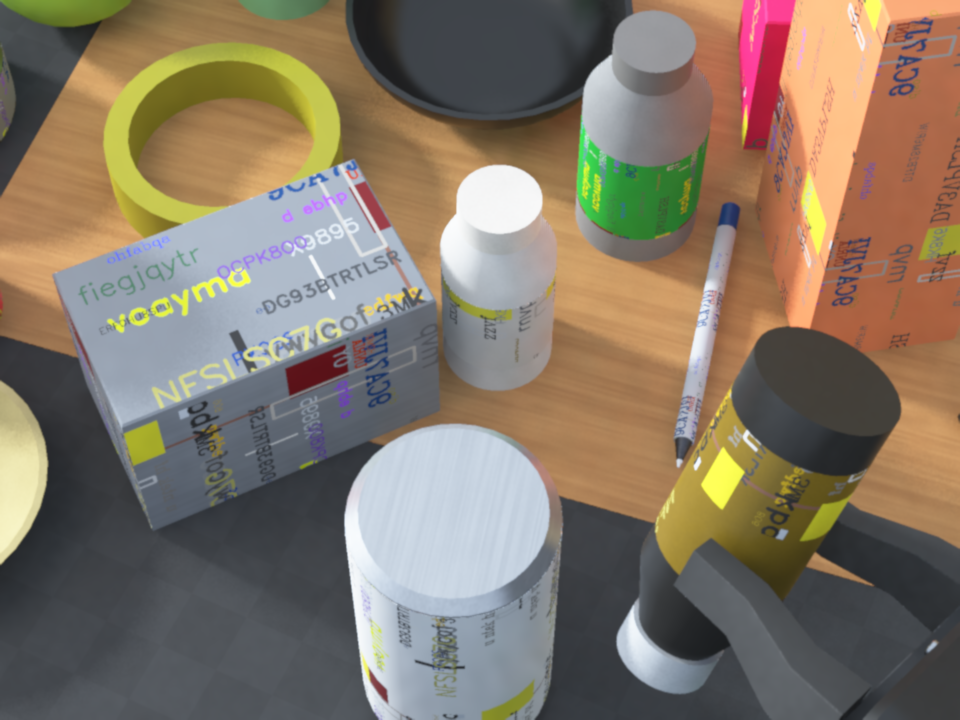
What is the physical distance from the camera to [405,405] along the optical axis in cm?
73.6

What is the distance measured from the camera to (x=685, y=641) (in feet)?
1.860

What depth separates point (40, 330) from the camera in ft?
2.534

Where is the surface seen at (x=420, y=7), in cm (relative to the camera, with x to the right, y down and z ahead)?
(-2.6, -15.3, 85.4)

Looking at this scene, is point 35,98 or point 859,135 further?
point 35,98

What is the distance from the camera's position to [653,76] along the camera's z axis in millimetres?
709

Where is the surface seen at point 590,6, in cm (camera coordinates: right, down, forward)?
(4.8, -15.2, 84.5)

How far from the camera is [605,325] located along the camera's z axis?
774 mm

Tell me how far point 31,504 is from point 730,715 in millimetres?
260

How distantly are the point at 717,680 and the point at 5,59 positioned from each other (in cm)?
38.9

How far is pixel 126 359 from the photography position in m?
0.674

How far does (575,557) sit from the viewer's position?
72.0 centimetres

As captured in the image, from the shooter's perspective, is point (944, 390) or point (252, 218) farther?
point (944, 390)

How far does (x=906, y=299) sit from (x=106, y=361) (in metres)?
0.297

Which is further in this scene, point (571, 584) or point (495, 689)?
point (571, 584)

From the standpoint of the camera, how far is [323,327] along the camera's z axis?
681 millimetres

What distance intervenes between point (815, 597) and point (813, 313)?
0.106m
